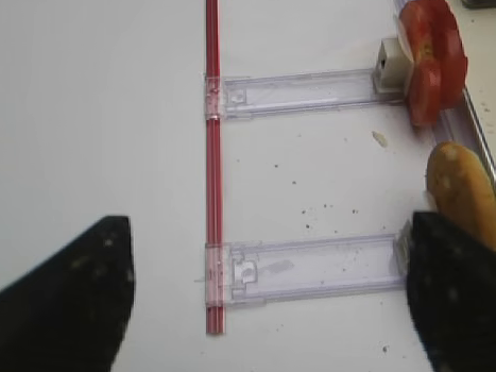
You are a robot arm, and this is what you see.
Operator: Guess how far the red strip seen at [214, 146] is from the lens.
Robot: 14.1 inches
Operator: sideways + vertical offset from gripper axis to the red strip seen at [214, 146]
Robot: 1.4 inches to the left, 2.8 inches down
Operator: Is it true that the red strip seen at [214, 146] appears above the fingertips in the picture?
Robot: yes
